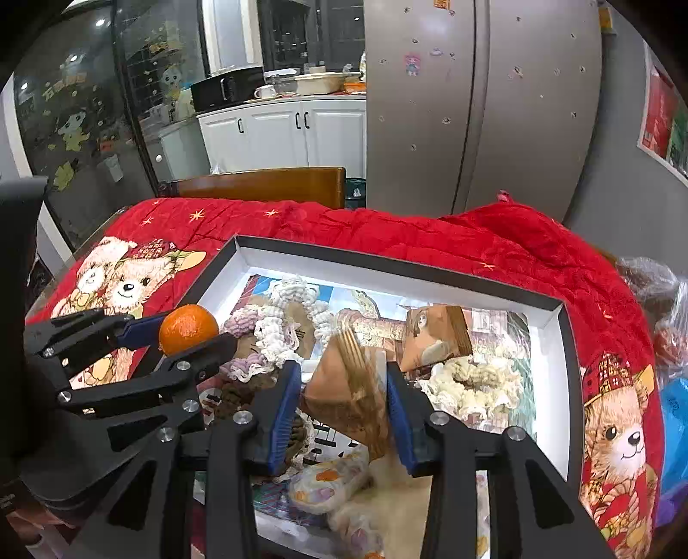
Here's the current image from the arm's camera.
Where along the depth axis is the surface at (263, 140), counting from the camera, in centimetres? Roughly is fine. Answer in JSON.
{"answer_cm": 144}

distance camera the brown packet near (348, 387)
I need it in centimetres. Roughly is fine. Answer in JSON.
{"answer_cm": 9}

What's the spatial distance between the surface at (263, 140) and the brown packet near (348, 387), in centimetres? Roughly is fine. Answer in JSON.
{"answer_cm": 178}

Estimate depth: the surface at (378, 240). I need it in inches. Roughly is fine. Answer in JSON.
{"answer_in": 11}

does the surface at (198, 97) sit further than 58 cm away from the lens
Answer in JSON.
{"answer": true}

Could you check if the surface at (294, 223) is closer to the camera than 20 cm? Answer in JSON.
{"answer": false}

